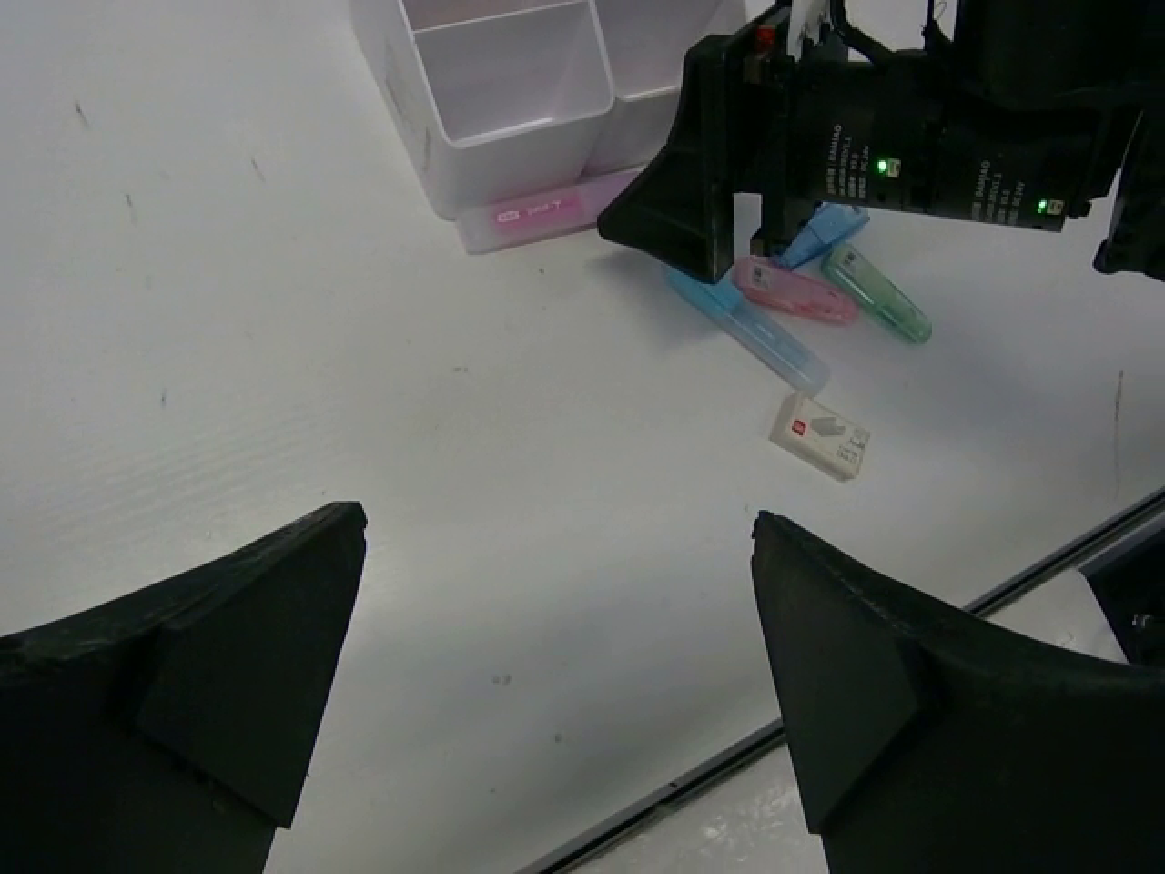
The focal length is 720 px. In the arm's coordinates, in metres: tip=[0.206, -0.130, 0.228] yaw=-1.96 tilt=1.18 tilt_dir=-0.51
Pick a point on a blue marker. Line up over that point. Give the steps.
Blue marker: at (721, 301)
Spot straight below the gripper: (449, 595)
Error right in the image ≈ 0.145 m
Error up in the image ≈ 0.171 m
Image right, in the arm's axes = (cos(yaw), sin(yaw)) = (cos(-1.96), sin(-1.96)) = (-0.379, -0.925)
Image up, in the arm's axes = (-sin(yaw), cos(yaw)) = (0.925, -0.379)
Move = error right · image right + error up · image up = 0.145 · (-0.379, -0.925) + 0.171 · (0.925, -0.379) = (0.103, -0.199) m
Target = tip + move = (0.206, -0.130) + (0.103, -0.199) = (0.309, -0.329) m
Distance to move = √(0.103² + (-0.199)²) = 0.224 m
Already lined up (within 0.02 m)? 0.224 ≥ 0.02, so no
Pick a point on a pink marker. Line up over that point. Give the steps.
Pink marker: at (539, 217)
Spot straight below the gripper: (449, 595)
Error right in the image ≈ 0.036 m
Error up in the image ≈ 0.209 m
Image right, in the arm's axes = (cos(yaw), sin(yaw)) = (cos(-1.96), sin(-1.96)) = (-0.379, -0.925)
Image up, in the arm's axes = (-sin(yaw), cos(yaw)) = (0.925, -0.379)
Move = error right · image right + error up · image up = 0.036 · (-0.379, -0.925) + 0.209 · (0.925, -0.379) = (0.180, -0.113) m
Target = tip + move = (0.206, -0.130) + (0.180, -0.113) = (0.386, -0.243) m
Distance to move = √(0.180² + (-0.113)²) = 0.213 m
Already lined up (within 0.02 m)? 0.213 ≥ 0.02, so no
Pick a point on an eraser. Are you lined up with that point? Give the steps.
Eraser: at (823, 437)
Spot straight below the gripper: (449, 595)
Error right in the image ≈ 0.209 m
Error up in the image ≈ 0.094 m
Image right, in the arm's axes = (cos(yaw), sin(yaw)) = (cos(-1.96), sin(-1.96)) = (-0.379, -0.925)
Image up, in the arm's axes = (-sin(yaw), cos(yaw)) = (0.925, -0.379)
Move = error right · image right + error up · image up = 0.209 · (-0.379, -0.925) + 0.094 · (0.925, -0.379) = (0.008, -0.229) m
Target = tip + move = (0.206, -0.130) + (0.008, -0.229) = (0.214, -0.359) m
Distance to move = √(0.008² + (-0.229)²) = 0.229 m
Lined up (within 0.02 m)? 0.229 ≥ 0.02, so no
